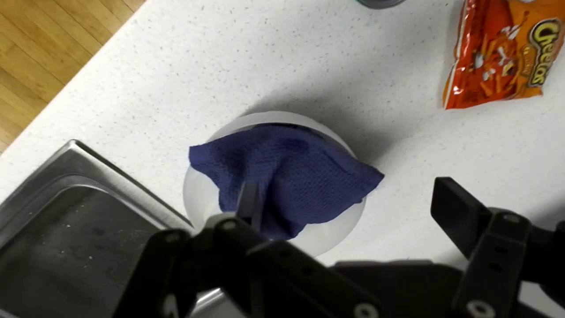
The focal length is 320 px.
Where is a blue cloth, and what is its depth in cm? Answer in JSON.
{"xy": [312, 180], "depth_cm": 35.1}
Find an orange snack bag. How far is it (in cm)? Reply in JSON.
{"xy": [510, 29], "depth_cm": 32.3}
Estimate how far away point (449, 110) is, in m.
0.384
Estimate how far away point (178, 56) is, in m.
0.345
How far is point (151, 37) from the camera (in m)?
0.335
